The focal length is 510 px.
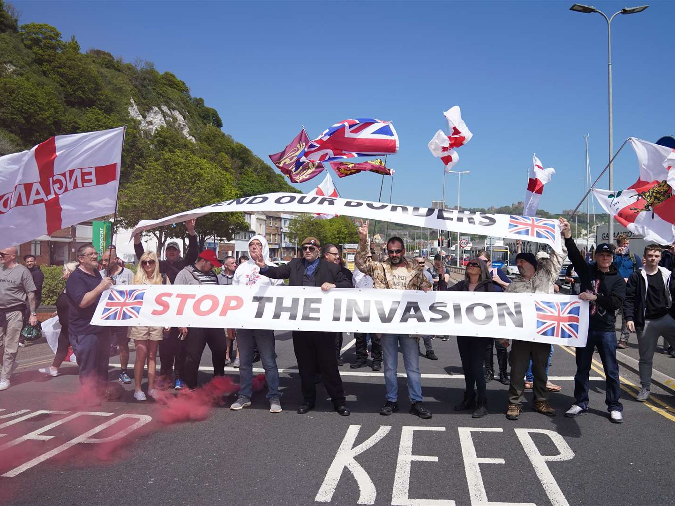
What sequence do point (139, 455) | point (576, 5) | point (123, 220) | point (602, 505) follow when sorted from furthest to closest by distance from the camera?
point (123, 220)
point (576, 5)
point (139, 455)
point (602, 505)

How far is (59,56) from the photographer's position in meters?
70.6

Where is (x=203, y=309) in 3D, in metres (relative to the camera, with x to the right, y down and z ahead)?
(-1.65, 0.70, 6.31)

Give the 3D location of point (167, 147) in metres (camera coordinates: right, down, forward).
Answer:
(-24.46, -15.11, 73.52)

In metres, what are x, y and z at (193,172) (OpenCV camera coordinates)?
(-12.46, -6.99, 44.26)

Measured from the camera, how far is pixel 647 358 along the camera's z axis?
659cm

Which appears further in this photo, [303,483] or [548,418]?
[548,418]

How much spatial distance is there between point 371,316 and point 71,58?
79610 millimetres

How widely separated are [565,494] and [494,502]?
600mm

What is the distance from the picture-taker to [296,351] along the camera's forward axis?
6.25 metres

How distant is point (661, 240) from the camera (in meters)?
5.98

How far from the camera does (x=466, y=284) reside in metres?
6.38

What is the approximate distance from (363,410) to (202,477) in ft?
7.83

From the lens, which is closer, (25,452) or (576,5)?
(25,452)

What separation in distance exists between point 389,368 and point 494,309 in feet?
4.61

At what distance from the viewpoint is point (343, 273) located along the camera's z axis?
6449 millimetres

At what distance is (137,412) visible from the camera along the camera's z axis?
6.00 m

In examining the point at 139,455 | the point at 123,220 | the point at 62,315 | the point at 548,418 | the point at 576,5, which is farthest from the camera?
the point at 123,220

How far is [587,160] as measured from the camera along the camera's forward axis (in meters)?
54.9

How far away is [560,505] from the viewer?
12.2 feet

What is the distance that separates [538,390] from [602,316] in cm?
112

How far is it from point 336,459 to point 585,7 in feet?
63.1

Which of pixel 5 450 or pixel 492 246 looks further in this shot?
pixel 492 246
